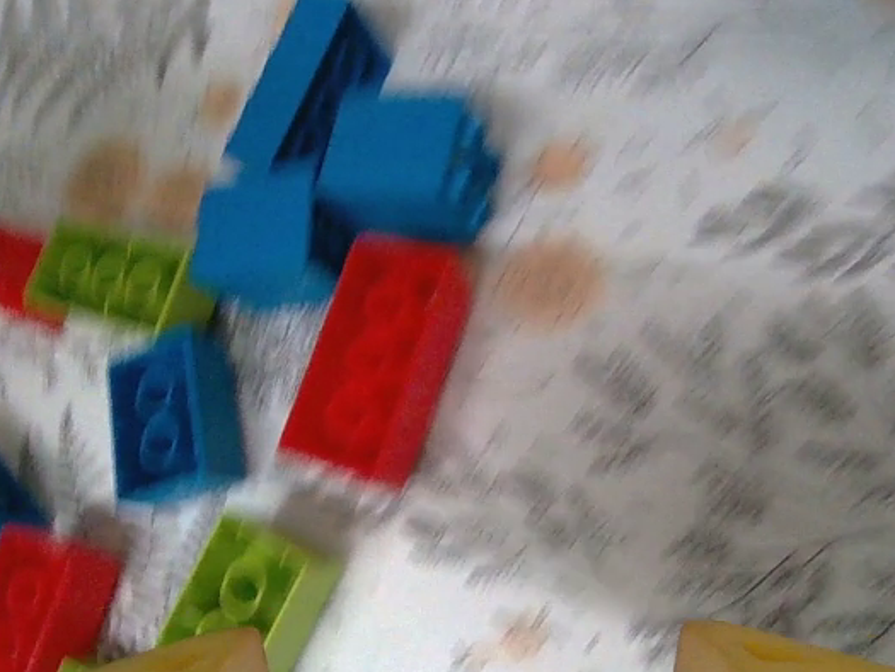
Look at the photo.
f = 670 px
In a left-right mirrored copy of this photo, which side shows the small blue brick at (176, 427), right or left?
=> right
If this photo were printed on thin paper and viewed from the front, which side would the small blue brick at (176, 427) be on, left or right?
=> left
